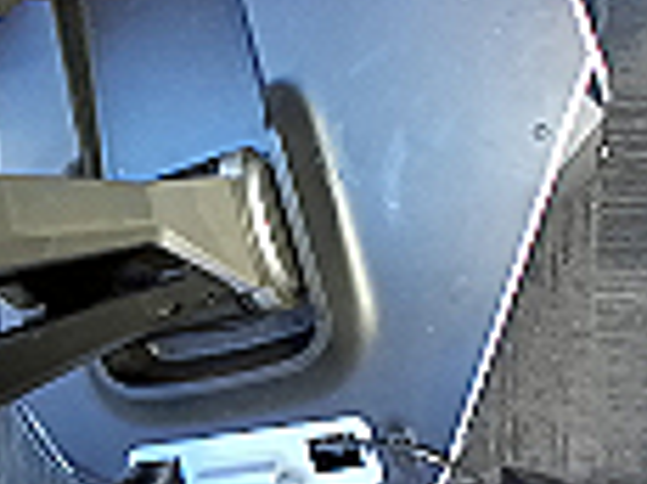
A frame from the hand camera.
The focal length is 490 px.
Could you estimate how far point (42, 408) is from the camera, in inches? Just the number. 18.0
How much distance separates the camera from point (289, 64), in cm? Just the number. 42.1
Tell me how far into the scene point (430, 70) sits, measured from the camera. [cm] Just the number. 40.0
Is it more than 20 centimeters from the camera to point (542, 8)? yes
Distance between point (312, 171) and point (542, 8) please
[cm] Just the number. 20.3
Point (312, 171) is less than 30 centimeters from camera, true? no
